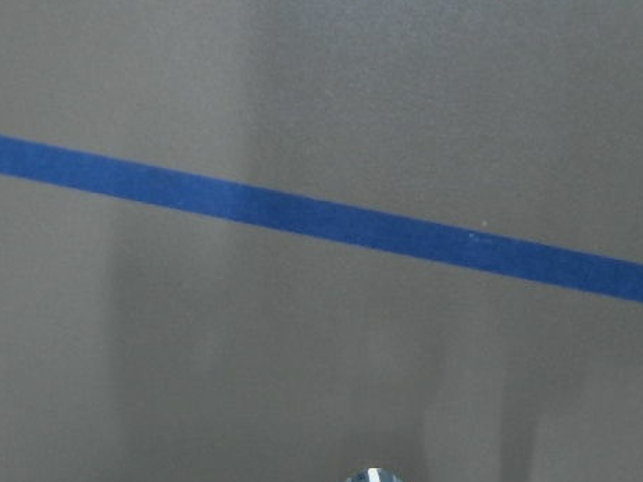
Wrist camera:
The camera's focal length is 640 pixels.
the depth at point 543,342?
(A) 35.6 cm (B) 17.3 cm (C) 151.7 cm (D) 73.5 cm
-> B
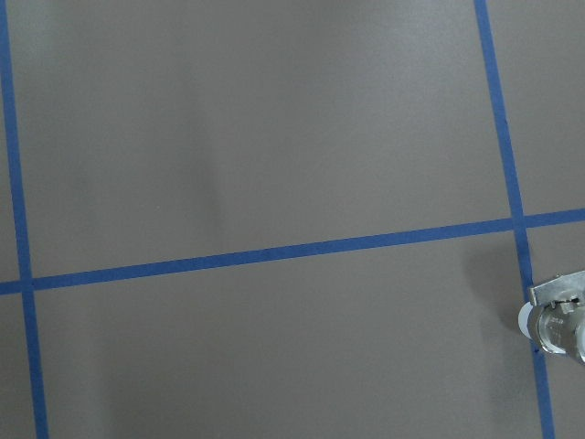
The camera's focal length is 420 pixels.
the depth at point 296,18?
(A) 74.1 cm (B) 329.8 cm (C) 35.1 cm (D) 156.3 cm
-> C
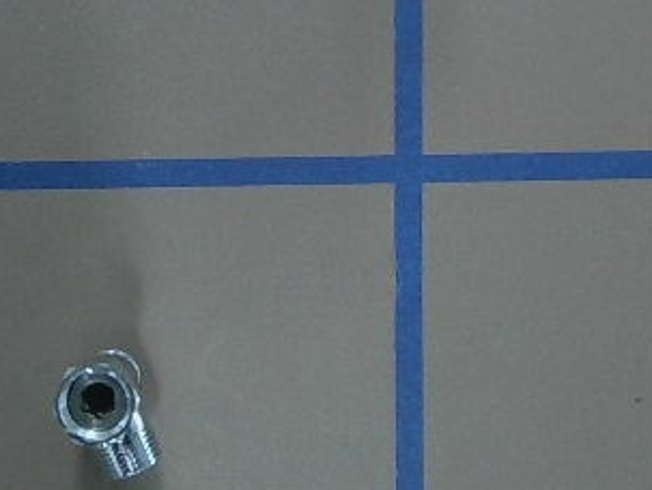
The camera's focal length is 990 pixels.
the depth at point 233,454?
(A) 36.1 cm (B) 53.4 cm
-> A
